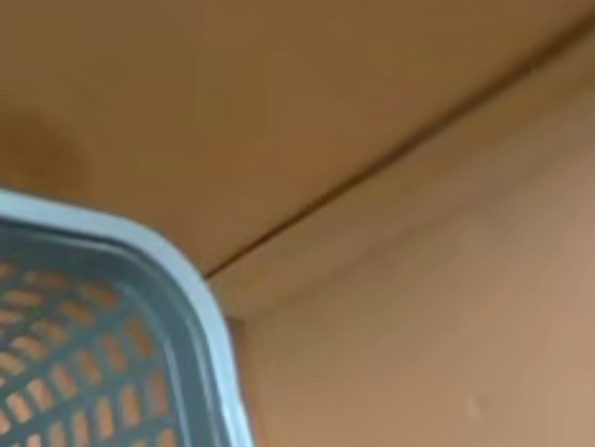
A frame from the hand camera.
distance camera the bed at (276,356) Not in this picture
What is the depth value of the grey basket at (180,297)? About 482 mm
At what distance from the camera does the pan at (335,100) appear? Not in frame
